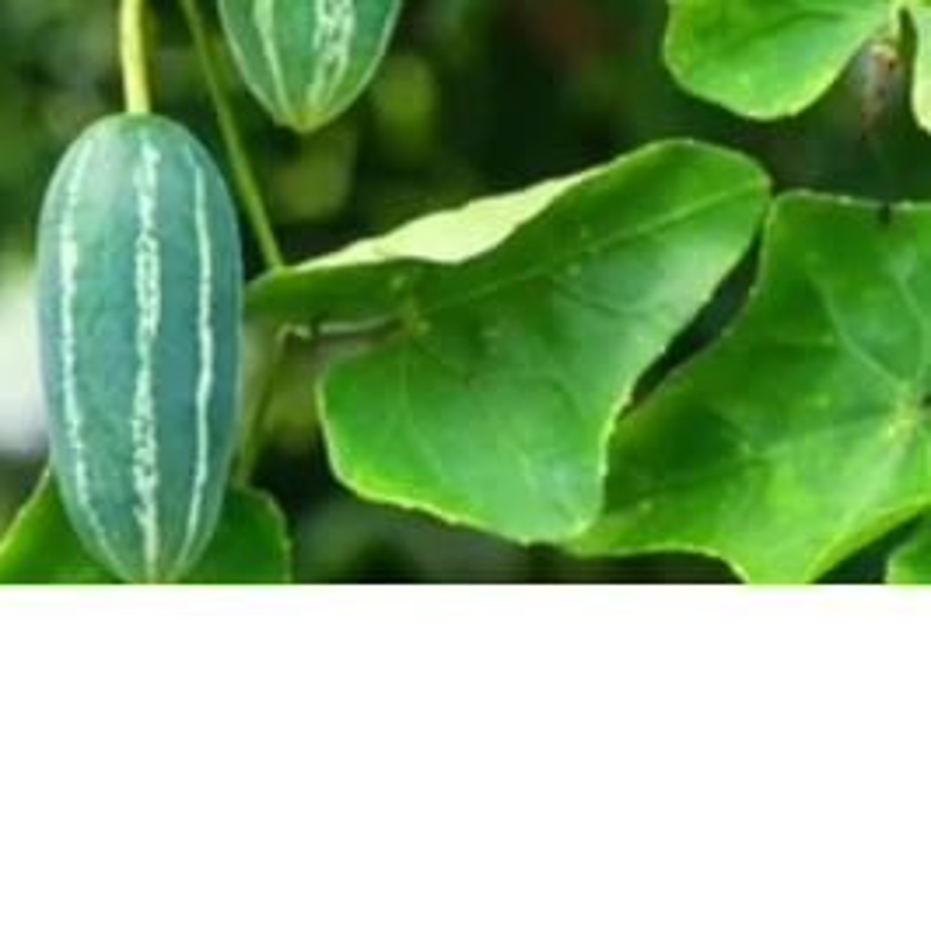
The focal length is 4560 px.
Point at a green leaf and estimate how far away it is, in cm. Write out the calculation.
Pixel: (516, 334)
Edge pixels: (330, 460), (757, 169)
Size in the image = √((757 − 330)² + (460 − 169)²) = 517 px
Actual size ≈ 5.9 cm
Depth = focal length × actual size ÷ size in the image = 4560 × 5.9 ÷ 517 = 52.0 cm
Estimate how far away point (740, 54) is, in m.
0.523
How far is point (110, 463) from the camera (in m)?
0.478
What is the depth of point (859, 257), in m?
0.534
